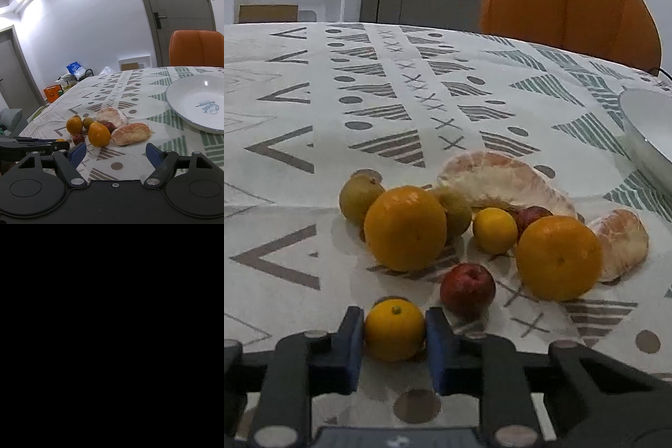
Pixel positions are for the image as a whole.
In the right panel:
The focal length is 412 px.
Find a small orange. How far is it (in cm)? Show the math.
Pixel: (393, 328)
Endpoints: (395, 297), (395, 362)
Size in pixels = 362 - 297 = 65 px
Physical size ≈ 2.4 cm
Depth = focal length * physical size / size in pixels = 412 * 2.4 / 65 = 15.2 cm
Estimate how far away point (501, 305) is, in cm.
18.9
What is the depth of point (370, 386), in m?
0.150
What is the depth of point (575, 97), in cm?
38.5
